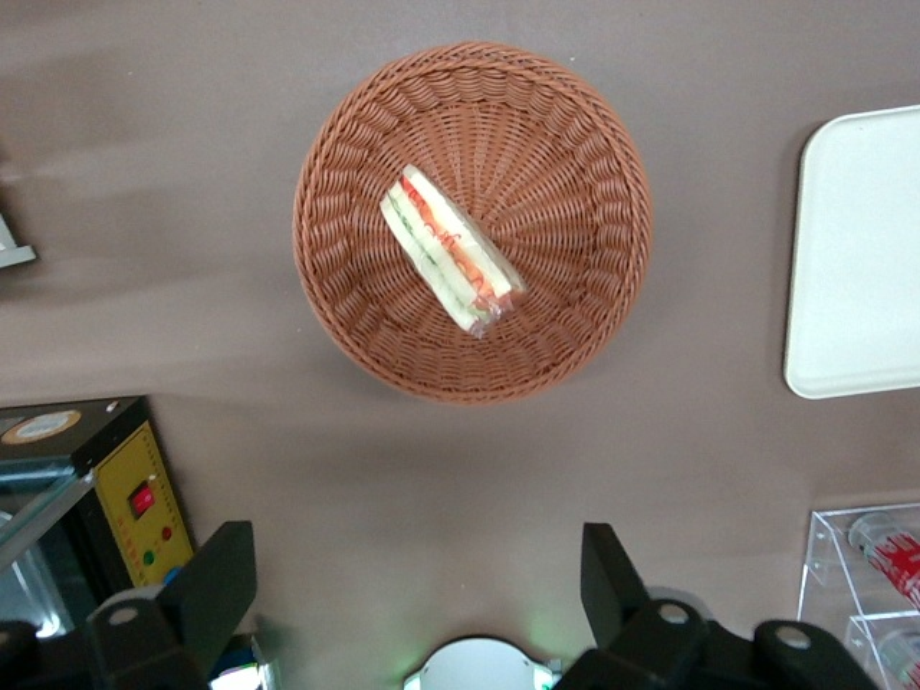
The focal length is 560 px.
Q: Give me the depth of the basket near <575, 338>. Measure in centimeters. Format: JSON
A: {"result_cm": 50.2}
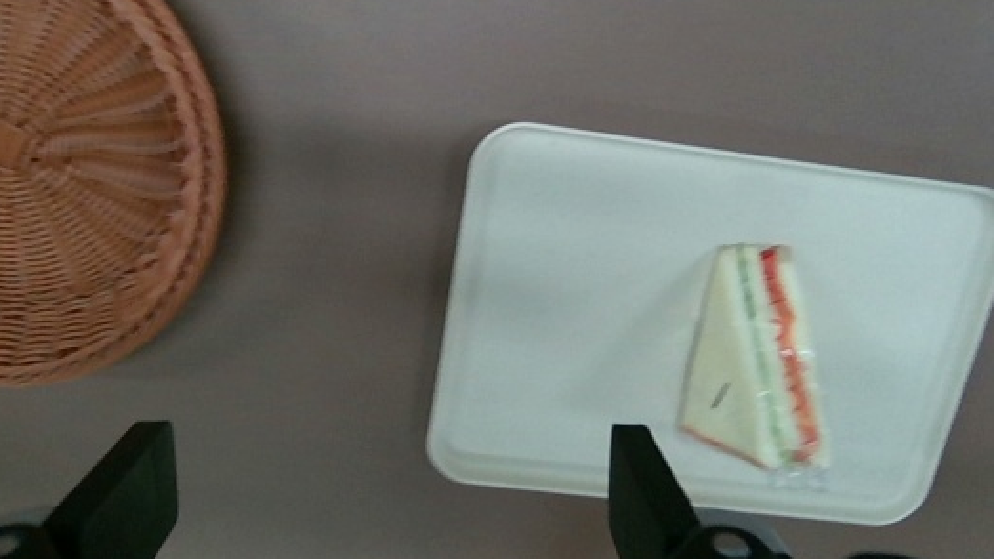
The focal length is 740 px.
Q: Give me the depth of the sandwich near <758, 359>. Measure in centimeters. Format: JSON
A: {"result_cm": 46.2}
